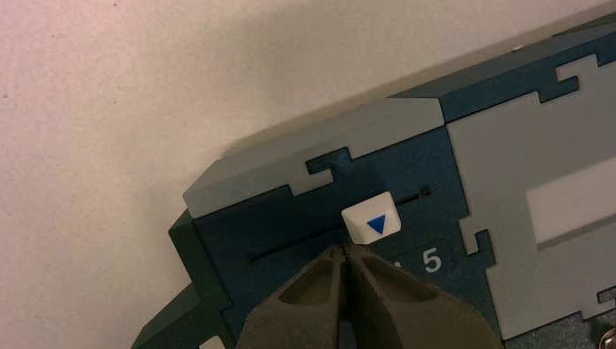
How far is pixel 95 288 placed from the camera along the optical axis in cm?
23.1

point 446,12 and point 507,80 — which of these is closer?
point 507,80

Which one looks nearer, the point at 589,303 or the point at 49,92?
the point at 589,303

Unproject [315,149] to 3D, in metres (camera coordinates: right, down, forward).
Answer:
(0.003, -0.009, 0.139)

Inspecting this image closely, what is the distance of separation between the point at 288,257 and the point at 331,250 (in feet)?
0.079

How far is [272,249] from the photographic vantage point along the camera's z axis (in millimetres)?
144

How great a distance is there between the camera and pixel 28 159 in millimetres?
215

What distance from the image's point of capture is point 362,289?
10.5 cm

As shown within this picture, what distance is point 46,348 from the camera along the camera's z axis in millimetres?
236

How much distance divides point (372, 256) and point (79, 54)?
0.188 metres

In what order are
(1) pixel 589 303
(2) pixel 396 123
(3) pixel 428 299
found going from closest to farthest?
1. (3) pixel 428 299
2. (2) pixel 396 123
3. (1) pixel 589 303

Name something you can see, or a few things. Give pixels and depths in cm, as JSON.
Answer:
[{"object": "white top slider", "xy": [373, 217], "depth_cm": 14.0}]

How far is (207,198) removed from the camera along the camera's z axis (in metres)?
0.139

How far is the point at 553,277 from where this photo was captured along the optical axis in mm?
157

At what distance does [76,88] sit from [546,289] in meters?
0.249

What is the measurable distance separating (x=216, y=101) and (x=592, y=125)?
0.177 m

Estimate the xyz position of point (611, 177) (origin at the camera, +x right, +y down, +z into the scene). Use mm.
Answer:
(123, 1, 151)

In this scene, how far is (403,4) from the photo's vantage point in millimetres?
215
